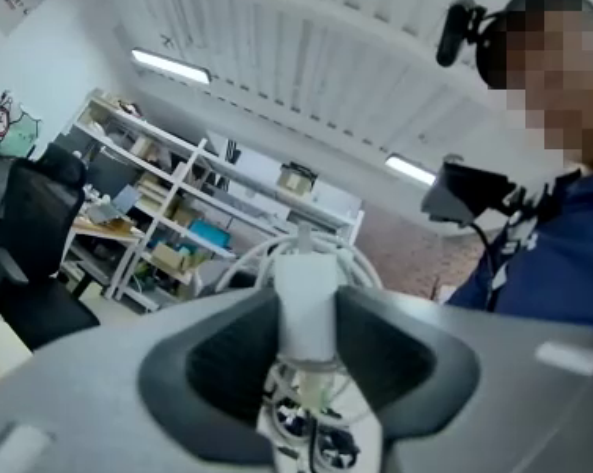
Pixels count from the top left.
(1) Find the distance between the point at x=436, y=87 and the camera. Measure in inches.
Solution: 59.4
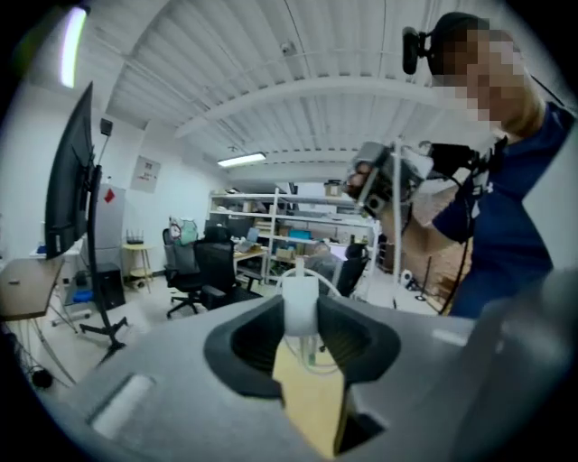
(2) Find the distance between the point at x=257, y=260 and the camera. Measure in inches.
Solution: 116.2
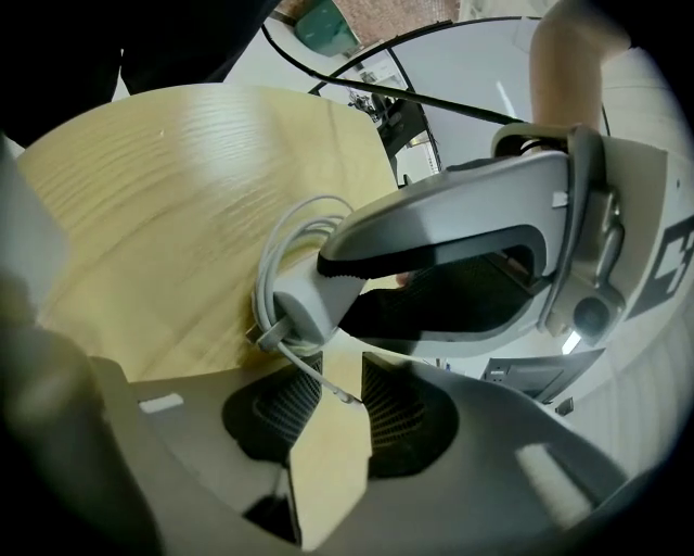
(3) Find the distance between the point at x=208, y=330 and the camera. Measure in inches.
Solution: 2.6
